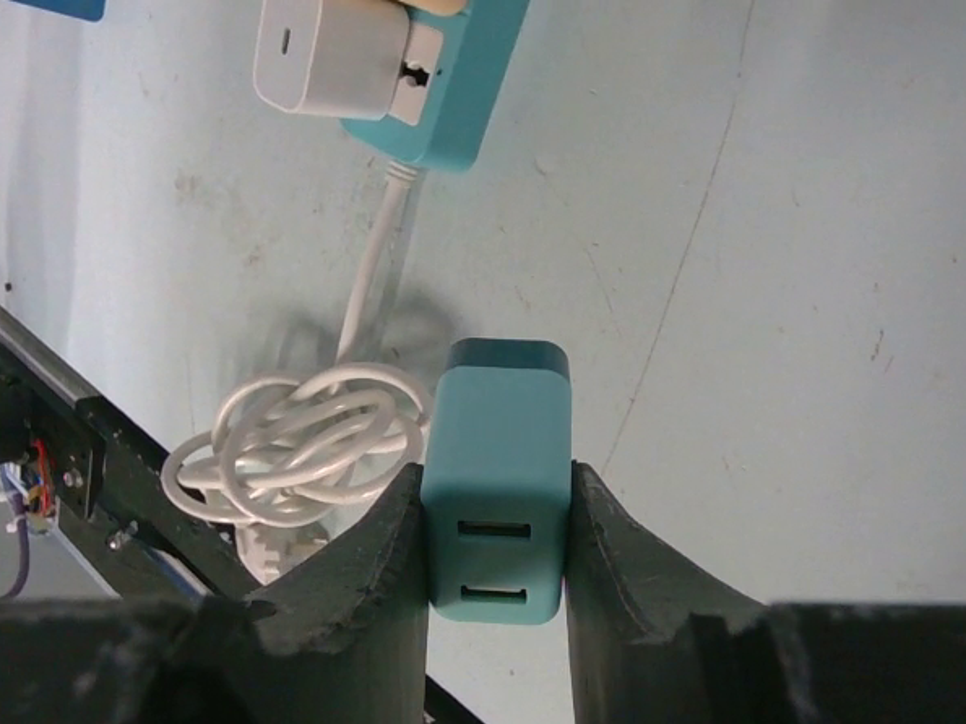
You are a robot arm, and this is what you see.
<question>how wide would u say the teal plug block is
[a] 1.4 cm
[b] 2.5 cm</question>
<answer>b</answer>
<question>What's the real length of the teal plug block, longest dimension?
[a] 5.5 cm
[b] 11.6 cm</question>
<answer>a</answer>
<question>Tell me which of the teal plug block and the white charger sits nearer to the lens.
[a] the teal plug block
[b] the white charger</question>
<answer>a</answer>
